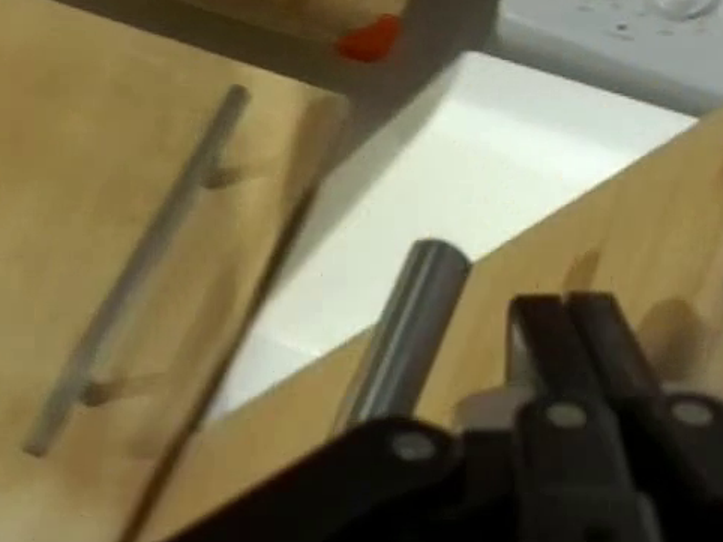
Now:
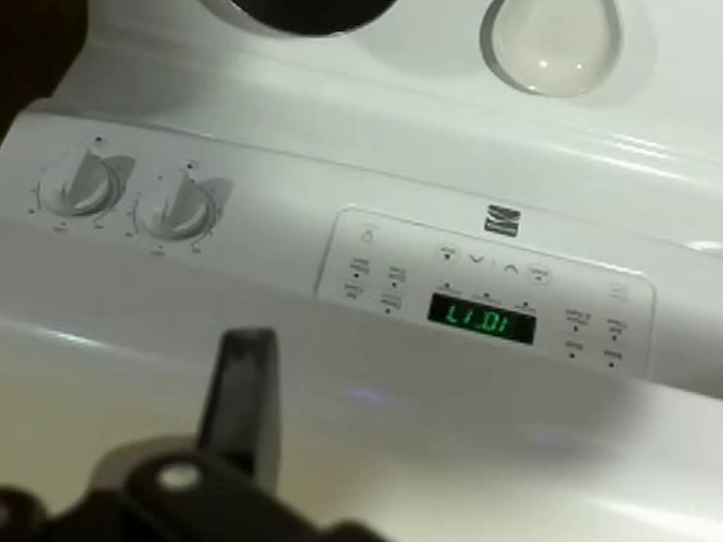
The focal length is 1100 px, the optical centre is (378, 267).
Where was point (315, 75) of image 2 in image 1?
out of view
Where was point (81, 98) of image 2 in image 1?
out of view
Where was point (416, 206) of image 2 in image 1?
out of view
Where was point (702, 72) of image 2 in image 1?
out of view
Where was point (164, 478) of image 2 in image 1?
on the gripper
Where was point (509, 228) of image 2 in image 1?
out of view
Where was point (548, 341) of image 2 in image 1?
out of view
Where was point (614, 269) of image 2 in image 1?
out of view
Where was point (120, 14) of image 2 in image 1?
out of view
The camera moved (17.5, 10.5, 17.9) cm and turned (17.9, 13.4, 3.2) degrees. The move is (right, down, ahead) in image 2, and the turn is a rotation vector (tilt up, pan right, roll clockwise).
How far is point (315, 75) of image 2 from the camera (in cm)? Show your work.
Match in image 1: out of view, so can't triangulate
Depth ~ 94.4 cm
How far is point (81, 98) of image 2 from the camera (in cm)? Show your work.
Match in image 1: out of view, so can't triangulate
Depth ~ 89.6 cm
